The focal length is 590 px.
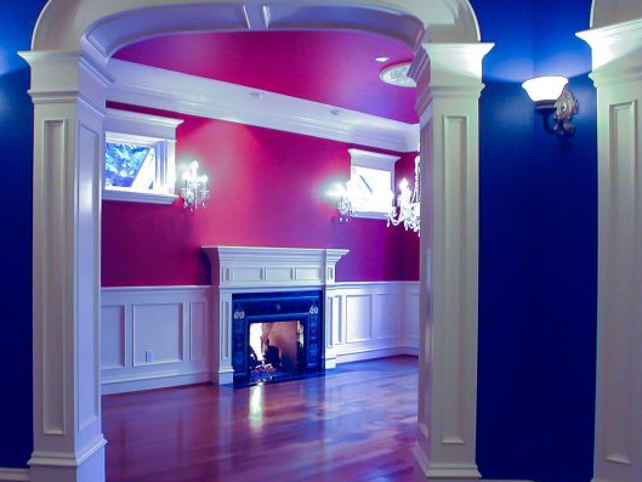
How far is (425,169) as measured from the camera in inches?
125

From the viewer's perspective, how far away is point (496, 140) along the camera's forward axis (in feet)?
10.0

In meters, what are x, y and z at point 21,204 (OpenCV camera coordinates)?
(-1.59, -0.19, 3.01)

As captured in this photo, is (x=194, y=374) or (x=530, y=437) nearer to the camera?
(x=530, y=437)

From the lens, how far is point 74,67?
2986 mm

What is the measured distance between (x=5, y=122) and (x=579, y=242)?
300cm

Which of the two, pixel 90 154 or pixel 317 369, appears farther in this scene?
pixel 317 369

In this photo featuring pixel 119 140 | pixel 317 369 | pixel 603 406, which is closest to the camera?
pixel 603 406

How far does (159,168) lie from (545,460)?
4772 mm

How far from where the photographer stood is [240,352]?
6692mm

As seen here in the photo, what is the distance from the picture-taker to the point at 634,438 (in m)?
2.76

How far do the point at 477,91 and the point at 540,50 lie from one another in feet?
1.35

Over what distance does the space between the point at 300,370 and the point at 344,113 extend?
130 inches

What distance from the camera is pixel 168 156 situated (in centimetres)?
631

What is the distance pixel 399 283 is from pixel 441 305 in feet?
19.1

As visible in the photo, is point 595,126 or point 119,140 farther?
point 119,140

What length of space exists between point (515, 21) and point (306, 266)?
4717 millimetres

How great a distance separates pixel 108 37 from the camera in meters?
3.22

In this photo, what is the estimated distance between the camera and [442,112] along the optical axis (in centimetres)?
299

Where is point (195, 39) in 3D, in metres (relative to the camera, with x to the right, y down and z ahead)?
(-1.03, -1.65, 4.77)

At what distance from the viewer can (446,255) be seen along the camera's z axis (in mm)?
2990

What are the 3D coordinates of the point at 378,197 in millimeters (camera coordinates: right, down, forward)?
(834, -644, 8755)

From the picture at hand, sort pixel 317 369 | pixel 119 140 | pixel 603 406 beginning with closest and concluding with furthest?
pixel 603 406, pixel 119 140, pixel 317 369
